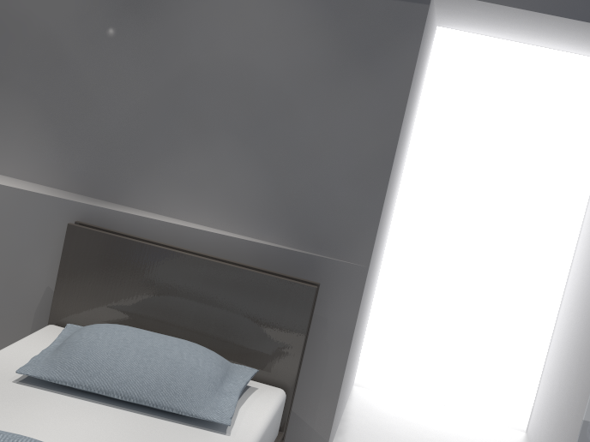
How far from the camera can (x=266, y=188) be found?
3097 mm

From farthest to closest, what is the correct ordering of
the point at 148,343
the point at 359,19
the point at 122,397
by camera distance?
the point at 359,19
the point at 148,343
the point at 122,397

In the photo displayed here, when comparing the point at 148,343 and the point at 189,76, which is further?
the point at 189,76

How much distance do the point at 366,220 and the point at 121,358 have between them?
1.08 metres

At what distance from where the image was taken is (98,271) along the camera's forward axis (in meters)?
3.04

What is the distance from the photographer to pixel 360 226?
3040mm

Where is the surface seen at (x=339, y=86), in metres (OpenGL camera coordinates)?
(0.17, 0.53, -2.98)

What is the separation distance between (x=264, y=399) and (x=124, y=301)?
2.30 ft

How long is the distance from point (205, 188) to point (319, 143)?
513mm

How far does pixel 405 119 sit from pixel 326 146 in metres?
0.35

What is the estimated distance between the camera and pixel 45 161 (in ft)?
10.7

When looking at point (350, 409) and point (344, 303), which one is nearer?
point (344, 303)

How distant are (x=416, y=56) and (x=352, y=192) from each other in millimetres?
584

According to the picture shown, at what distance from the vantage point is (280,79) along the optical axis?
3.02m

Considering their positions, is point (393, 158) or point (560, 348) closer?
point (393, 158)

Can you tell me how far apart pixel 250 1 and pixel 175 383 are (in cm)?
150

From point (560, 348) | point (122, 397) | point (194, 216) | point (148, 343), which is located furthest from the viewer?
point (560, 348)

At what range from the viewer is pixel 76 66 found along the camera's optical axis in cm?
319

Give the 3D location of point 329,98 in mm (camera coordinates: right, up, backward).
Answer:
(138, 488, -2994)

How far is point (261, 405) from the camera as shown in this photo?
272cm

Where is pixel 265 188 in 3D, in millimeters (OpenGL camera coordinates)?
(-120, 132, -3097)

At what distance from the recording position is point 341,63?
9.74 ft

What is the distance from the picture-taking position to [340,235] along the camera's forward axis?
3.06 meters
